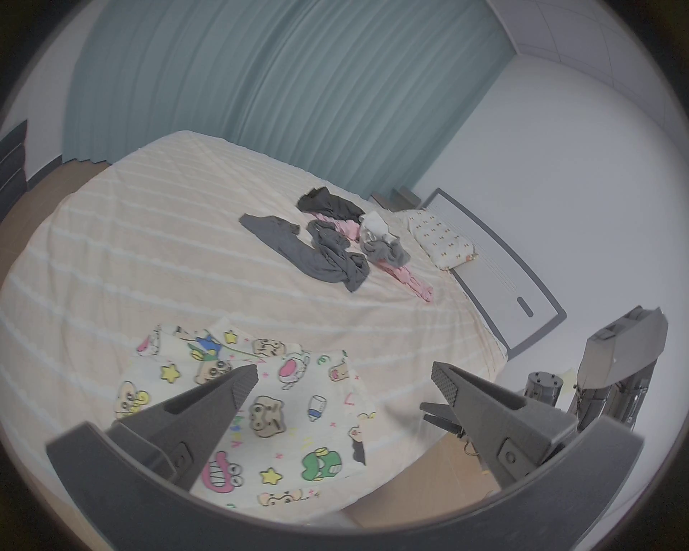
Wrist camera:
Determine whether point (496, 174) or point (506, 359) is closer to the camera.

point (506, 359)

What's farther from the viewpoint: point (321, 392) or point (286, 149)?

point (286, 149)

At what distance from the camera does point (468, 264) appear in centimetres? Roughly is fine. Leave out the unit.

124

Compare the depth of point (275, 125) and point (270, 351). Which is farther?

point (275, 125)

